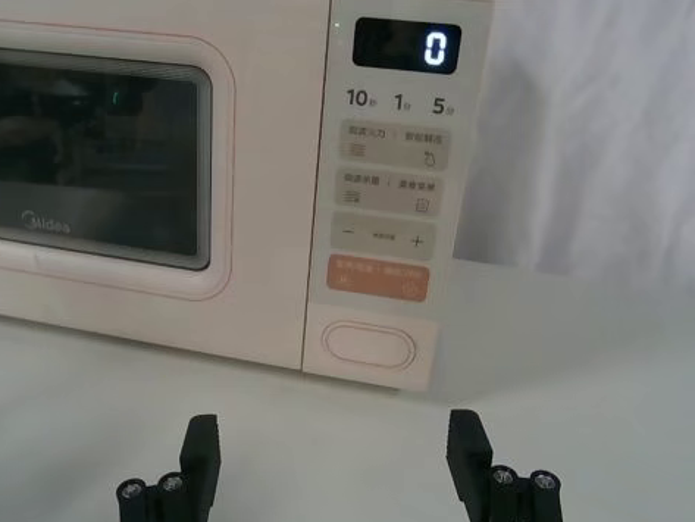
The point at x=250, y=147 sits 0.322 m from the camera.
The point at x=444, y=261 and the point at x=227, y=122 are 0.145 m apart.
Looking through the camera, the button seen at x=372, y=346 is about 0.361 m away.
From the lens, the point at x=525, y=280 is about 0.573 m away.
